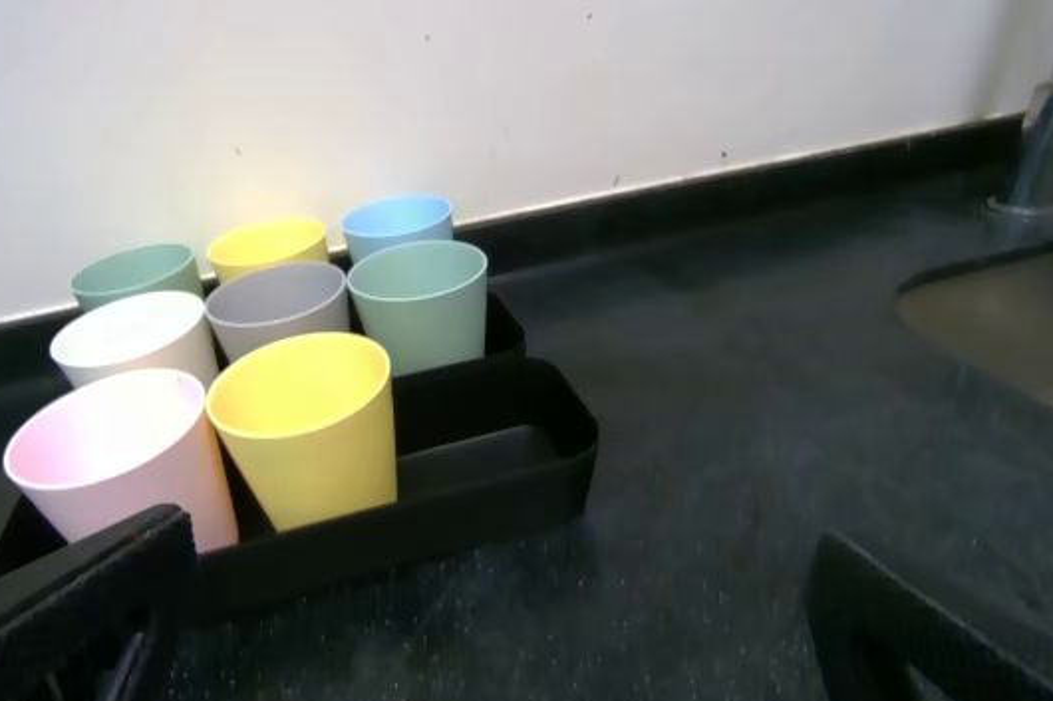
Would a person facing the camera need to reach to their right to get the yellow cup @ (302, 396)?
yes

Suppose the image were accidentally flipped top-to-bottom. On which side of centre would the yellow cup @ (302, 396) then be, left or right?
left

